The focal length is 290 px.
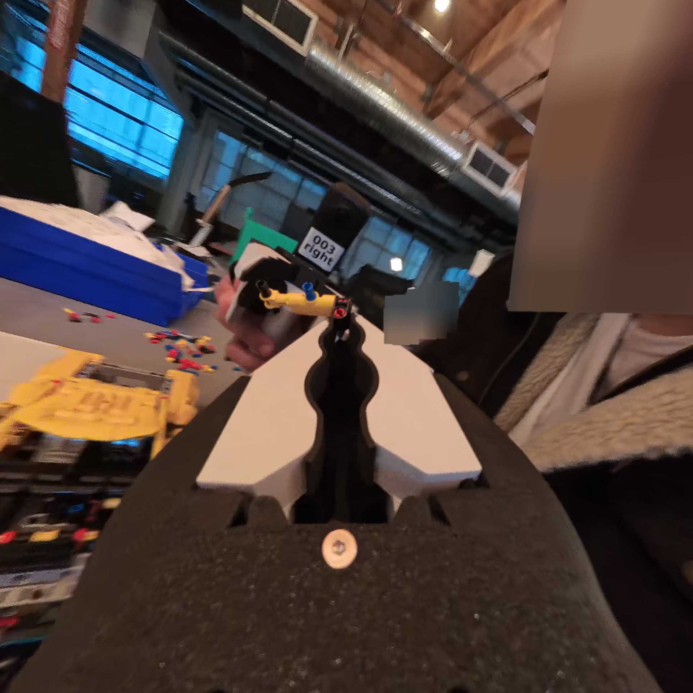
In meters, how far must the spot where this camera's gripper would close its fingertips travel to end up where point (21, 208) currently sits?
0.600

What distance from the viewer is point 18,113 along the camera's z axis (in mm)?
969

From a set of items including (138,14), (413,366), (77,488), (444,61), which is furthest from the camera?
(138,14)

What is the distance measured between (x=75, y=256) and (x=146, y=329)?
0.139 meters

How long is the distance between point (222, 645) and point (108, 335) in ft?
1.595

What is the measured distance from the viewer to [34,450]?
0.620ft

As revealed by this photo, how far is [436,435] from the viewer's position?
7.5 centimetres

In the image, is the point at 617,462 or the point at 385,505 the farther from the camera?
the point at 385,505

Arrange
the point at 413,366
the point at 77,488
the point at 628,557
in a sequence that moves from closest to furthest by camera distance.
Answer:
the point at 413,366
the point at 77,488
the point at 628,557

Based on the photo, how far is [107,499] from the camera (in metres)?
0.170

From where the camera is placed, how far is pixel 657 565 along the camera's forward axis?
17.7 centimetres

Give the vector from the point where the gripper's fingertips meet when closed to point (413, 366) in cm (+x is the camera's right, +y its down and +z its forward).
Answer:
(2.3, 2.1, -5.4)

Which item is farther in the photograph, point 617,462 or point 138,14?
point 138,14

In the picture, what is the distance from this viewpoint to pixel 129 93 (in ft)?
15.612

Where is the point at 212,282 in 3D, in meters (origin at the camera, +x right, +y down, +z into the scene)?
(-0.479, -0.230, 1.039)

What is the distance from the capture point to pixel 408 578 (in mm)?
46

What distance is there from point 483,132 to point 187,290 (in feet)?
16.004

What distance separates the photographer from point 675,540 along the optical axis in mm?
171

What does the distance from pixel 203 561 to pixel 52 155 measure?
173.3cm

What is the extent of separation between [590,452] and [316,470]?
227 mm

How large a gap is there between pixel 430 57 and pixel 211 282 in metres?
3.957

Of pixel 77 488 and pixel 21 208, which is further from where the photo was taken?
pixel 21 208

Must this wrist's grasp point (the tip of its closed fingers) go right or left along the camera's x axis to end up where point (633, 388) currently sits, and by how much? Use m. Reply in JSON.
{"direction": "right", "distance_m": 0.215}

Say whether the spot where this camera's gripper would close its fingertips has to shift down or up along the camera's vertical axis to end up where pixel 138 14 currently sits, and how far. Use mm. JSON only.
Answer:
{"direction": "up", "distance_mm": 4425}

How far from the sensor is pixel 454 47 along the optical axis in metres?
2.978

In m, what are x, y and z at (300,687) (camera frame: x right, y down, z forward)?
(-0.006, 0.043, 0.037)

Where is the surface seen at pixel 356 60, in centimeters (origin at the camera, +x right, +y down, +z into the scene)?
(12.1, -337.6, 343.2)
